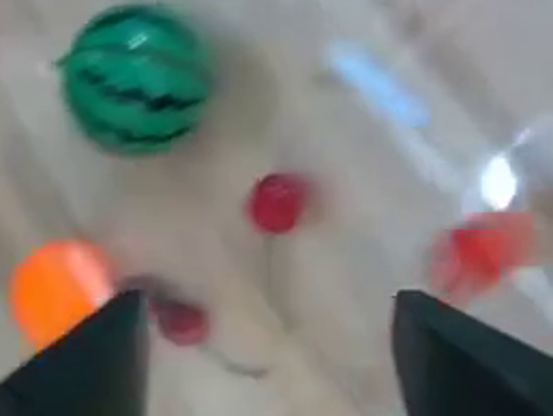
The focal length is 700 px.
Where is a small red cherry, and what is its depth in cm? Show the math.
Location: (275, 200)
Endpoints: (267, 233), (287, 174)
Size in pixels = sqrt((287 - 267)^2 + (233 - 174)^2) = 62 px
True size: about 2.5 cm
Distance from the camera = focal length * true size / size in pixels = 700 * 2.5 / 62 = 28.2 cm
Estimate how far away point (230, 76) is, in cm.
30.4
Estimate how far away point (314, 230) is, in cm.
28.6
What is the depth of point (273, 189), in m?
0.281
